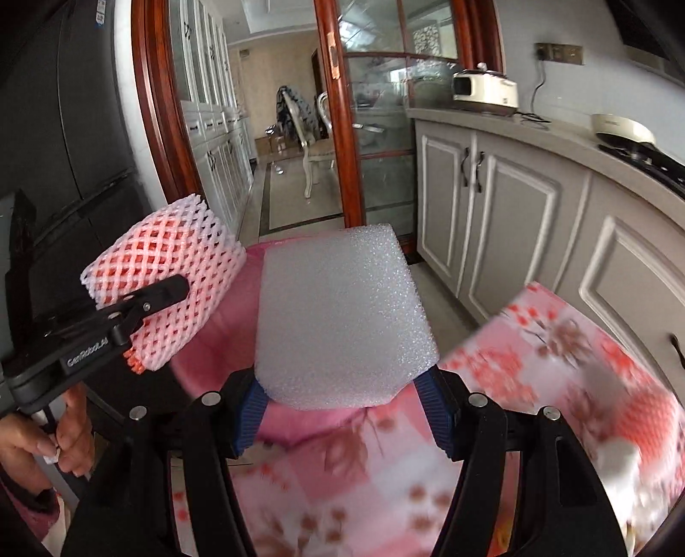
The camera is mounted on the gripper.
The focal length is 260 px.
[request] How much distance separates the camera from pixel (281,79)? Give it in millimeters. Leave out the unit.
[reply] 3954
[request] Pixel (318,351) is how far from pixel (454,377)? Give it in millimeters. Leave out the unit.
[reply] 51
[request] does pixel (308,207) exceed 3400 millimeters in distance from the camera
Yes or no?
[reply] no
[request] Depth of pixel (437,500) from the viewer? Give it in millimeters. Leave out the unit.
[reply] 145
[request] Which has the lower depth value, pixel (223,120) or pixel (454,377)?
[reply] pixel (454,377)
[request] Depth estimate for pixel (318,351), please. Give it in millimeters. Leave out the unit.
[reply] 85
